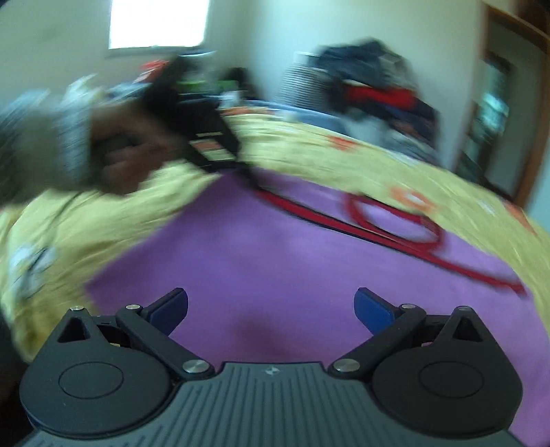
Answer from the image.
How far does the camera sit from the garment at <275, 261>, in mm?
Approx. 248 mm.
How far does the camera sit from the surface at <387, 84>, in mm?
Approx. 1557 mm.
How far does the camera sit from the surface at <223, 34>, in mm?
Approx. 2288 mm.
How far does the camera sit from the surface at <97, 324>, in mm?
Approx. 73 mm.
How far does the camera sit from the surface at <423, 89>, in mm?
Approx. 1787 mm.
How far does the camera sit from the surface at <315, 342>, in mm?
Approx. 177 mm.
